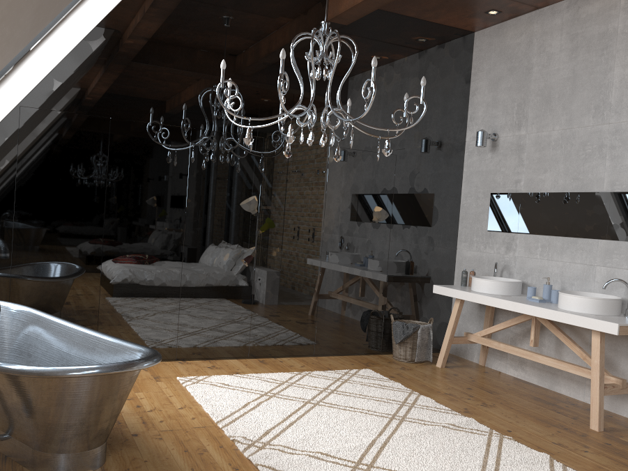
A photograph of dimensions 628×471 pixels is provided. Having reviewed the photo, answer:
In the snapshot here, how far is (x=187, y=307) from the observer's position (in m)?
5.31

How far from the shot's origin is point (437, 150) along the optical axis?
6.35 meters

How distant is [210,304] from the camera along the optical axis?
5.40m

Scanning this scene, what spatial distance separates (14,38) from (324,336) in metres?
3.97

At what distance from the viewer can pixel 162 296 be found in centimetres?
521

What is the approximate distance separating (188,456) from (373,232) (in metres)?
3.30

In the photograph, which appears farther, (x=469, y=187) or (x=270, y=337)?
(x=469, y=187)

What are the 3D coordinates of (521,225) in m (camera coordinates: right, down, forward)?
(1.91, -0.09, 5.71)

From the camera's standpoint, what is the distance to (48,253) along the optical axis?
480 centimetres

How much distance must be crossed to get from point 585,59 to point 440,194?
1.86 meters

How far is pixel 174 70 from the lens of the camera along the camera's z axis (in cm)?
515

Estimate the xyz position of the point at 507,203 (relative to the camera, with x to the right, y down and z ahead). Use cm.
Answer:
(183, -31, 589)

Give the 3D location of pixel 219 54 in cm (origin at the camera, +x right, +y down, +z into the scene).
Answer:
(-81, -155, 531)

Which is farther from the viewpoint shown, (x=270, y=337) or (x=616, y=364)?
(x=270, y=337)

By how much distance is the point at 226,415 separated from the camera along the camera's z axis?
3.95 metres

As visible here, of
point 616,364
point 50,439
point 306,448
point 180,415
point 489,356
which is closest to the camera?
point 50,439

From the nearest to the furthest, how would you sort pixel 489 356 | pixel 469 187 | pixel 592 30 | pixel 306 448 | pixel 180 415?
pixel 306 448 < pixel 180 415 < pixel 592 30 < pixel 489 356 < pixel 469 187

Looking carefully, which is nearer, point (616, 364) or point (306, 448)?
point (306, 448)

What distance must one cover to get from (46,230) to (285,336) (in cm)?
227

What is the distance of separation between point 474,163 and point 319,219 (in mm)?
1775

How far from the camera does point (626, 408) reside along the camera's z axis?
466 centimetres

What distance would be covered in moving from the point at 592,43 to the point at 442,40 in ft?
5.17

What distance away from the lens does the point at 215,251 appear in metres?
5.39
